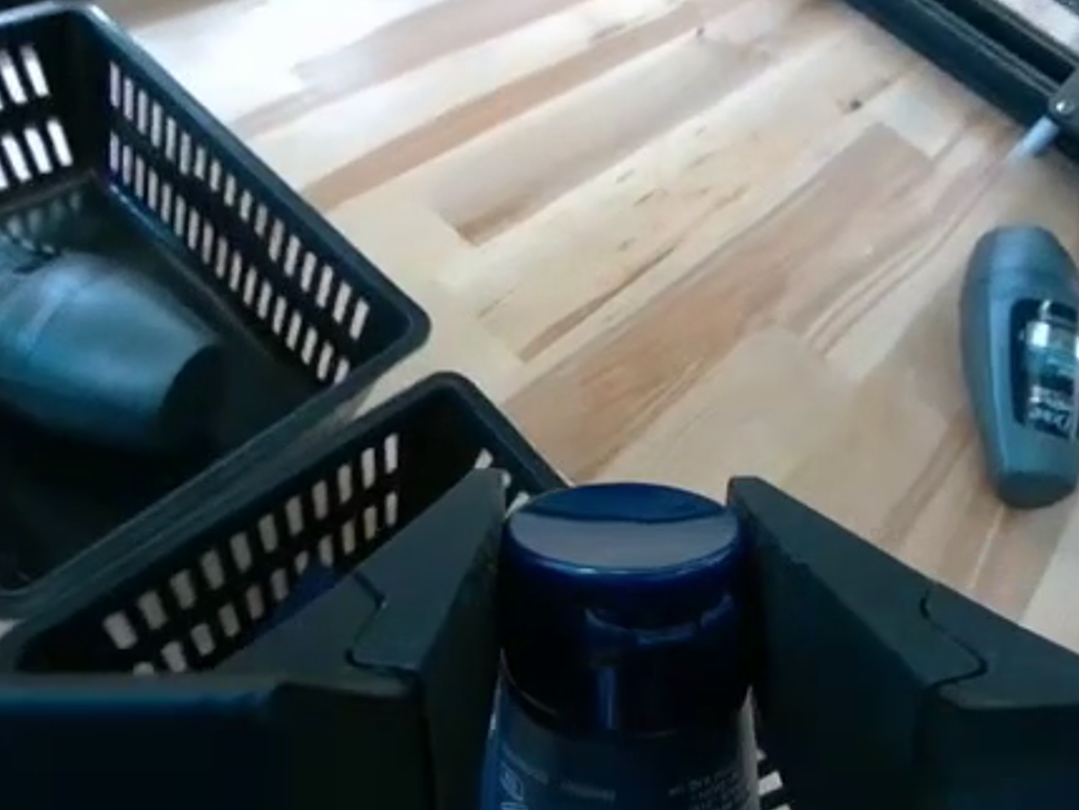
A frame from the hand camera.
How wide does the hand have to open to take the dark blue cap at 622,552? About 25 millimetres
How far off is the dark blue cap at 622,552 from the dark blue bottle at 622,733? About 18 millimetres
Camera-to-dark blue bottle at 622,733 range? About 84 millimetres
